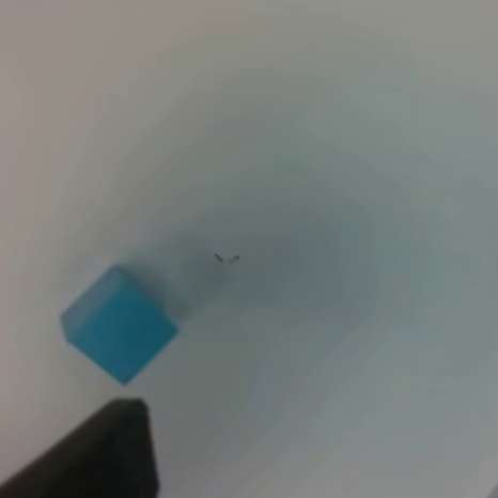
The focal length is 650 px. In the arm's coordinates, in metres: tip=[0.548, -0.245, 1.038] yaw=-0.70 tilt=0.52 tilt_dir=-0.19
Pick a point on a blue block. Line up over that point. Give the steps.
Blue block: pixel (112, 323)
Where the gripper would land: (107, 240)
Error right in the picture ~ -0.005 m
Error up in the picture ~ -0.038 m
Picture right, in the arm's axes = (cos(yaw), sin(yaw)) = (cos(-0.70), sin(-0.70)) = (0.765, -0.644)
Picture up, in the arm's axes = (-sin(yaw), cos(yaw)) = (0.644, 0.765)
Move = error right * picture right + error up * picture up = -0.005 * (0.765, -0.644) + (-0.038) * (0.644, 0.765) = (-0.028, -0.026) m
Target = tip + move = (0.548, -0.245) + (-0.028, -0.026) = (0.520, -0.271) m
Length of the move = sqrt((-0.028)**2 + (-0.026)**2) = 0.038 m
Lined up to begin with (within 0.02 m)? 0.038 >= 0.02, so no
